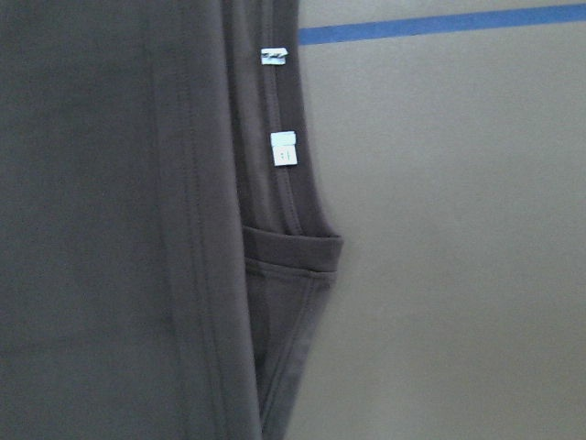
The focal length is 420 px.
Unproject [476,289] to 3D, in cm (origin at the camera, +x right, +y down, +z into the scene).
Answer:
(9.8, 3.8, 22.6)

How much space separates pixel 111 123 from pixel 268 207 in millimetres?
104

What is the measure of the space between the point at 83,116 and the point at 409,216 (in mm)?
194

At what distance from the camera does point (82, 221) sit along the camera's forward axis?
0.237 metres

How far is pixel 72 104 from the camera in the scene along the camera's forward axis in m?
0.245

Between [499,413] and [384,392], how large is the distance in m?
0.060

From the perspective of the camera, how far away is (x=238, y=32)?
9.54 inches

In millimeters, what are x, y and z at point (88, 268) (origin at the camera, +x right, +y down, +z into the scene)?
(-114, 27, 234)

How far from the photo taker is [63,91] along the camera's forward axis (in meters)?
0.246

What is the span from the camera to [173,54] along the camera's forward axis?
24.5 cm

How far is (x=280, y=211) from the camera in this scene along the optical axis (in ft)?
0.760

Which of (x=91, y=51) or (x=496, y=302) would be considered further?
(x=91, y=51)

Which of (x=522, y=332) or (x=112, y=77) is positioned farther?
(x=112, y=77)

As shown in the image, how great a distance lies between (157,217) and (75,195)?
49 millimetres

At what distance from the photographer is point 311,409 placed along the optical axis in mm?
224

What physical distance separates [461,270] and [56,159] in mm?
235

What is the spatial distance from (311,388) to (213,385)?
2.04 inches

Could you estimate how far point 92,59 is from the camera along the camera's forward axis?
0.812ft

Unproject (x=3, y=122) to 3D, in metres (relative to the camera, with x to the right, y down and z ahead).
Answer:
(-0.170, -0.056, 0.246)

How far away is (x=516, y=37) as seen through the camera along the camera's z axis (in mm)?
238

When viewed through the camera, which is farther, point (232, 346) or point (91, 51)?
point (91, 51)
